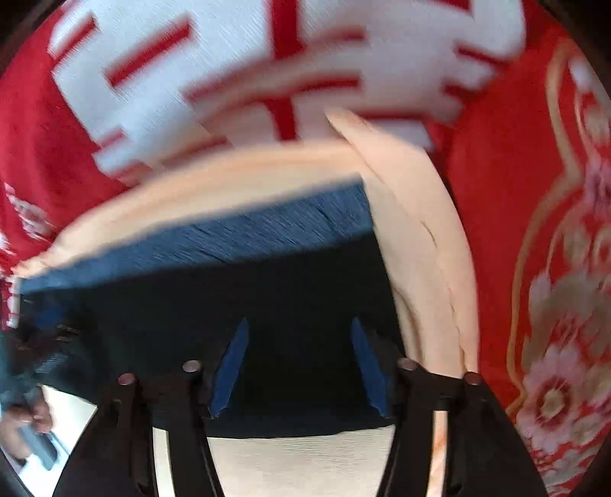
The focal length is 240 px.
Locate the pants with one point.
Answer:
(237, 283)

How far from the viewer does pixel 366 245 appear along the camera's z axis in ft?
0.566

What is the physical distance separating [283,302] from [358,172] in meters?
0.120

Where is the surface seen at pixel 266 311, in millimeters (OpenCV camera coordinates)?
(-25, 39, 172)

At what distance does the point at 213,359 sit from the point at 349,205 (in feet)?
0.469

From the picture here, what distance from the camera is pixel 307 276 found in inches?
6.95

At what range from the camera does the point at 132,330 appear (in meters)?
0.182

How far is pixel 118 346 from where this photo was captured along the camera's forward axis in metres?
0.180

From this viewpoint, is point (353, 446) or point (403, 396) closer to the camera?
point (403, 396)

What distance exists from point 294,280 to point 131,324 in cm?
17.1

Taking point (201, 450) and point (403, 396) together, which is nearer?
point (201, 450)

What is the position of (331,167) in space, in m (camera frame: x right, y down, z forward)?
(0.026, -0.077, 0.187)

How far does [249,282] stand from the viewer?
0.179 metres

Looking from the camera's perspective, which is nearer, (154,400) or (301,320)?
(154,400)

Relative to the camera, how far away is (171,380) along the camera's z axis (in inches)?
2.68

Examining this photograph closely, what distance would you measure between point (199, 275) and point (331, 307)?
0.107 m

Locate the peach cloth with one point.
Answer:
(420, 214)

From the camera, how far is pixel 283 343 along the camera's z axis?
16.6 centimetres

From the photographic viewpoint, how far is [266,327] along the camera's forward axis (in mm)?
169
